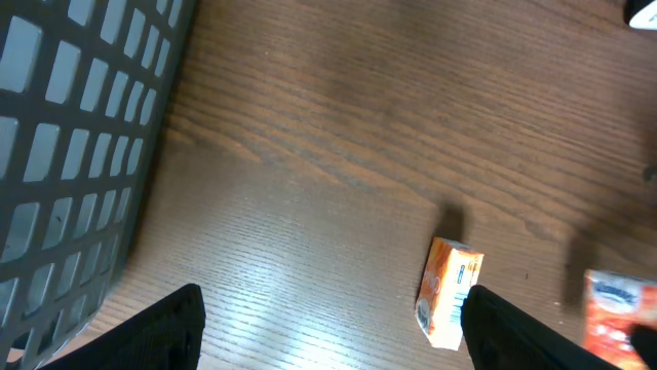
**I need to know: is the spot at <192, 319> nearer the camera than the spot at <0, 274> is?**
Yes

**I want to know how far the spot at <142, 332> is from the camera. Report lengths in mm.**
66 mm

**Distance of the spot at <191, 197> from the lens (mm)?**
291 mm

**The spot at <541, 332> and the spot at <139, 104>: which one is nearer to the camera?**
The spot at <541, 332>

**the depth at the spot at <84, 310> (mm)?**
231 mm

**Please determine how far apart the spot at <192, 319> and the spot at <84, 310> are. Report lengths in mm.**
203 mm

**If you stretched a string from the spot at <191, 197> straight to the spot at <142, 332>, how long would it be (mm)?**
240 mm

